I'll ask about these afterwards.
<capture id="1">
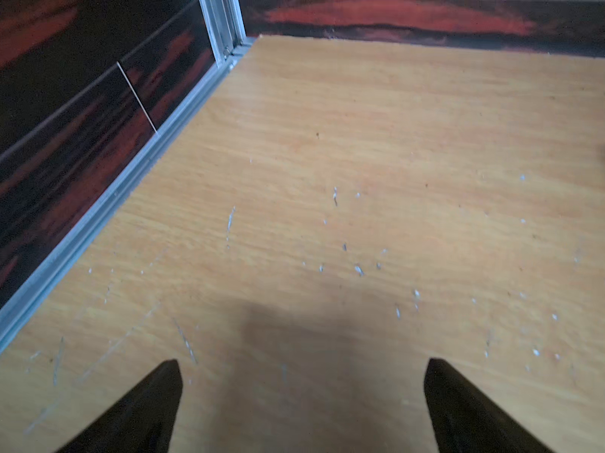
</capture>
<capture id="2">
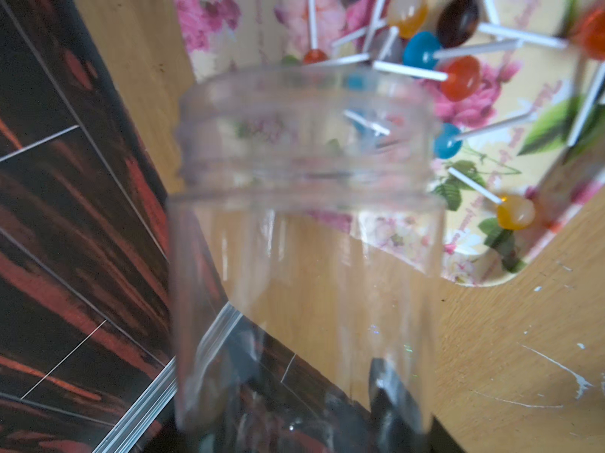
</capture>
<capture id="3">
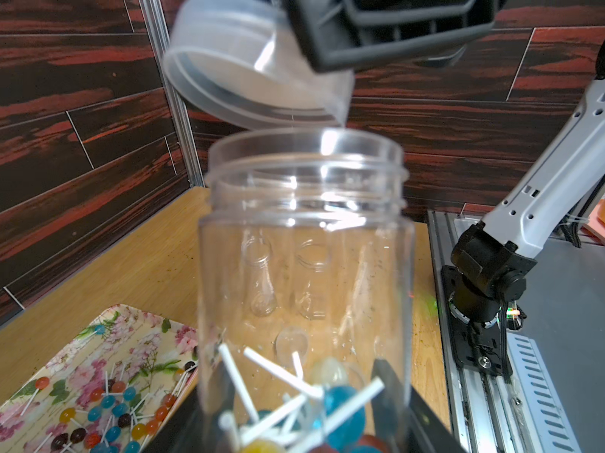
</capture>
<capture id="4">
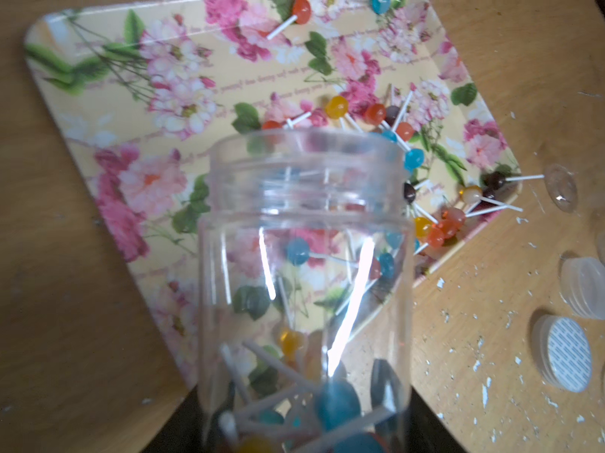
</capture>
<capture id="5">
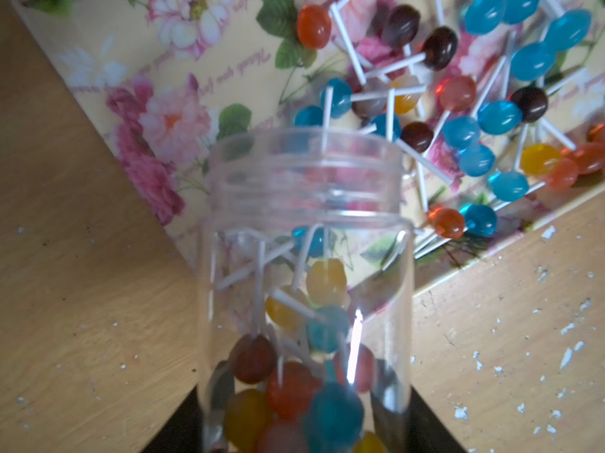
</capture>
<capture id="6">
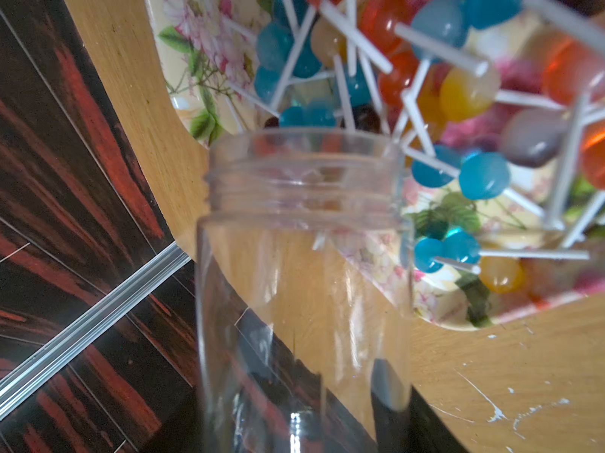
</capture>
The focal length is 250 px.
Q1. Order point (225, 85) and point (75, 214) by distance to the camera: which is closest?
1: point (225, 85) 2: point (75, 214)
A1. 1: point (225, 85)

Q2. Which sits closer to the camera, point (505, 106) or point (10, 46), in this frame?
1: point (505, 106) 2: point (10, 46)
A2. 1: point (505, 106)

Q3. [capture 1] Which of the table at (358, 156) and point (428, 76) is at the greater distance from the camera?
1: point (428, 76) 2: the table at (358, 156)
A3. 1: point (428, 76)

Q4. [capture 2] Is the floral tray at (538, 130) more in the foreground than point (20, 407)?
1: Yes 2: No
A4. 1: Yes

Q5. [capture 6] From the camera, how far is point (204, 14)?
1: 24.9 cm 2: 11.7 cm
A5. 2: 11.7 cm

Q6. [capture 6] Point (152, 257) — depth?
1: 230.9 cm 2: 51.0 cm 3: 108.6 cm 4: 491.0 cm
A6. 2: 51.0 cm

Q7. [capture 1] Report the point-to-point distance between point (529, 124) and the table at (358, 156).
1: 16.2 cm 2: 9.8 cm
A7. 1: 16.2 cm

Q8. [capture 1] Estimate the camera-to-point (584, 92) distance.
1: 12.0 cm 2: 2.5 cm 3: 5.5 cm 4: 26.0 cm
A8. 4: 26.0 cm

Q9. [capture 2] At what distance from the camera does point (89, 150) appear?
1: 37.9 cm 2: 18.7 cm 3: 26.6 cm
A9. 3: 26.6 cm

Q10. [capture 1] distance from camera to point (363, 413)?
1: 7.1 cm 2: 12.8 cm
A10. 2: 12.8 cm

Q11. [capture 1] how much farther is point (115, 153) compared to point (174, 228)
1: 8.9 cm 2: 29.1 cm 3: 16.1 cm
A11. 1: 8.9 cm

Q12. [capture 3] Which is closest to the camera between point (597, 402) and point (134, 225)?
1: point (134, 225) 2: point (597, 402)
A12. 2: point (597, 402)

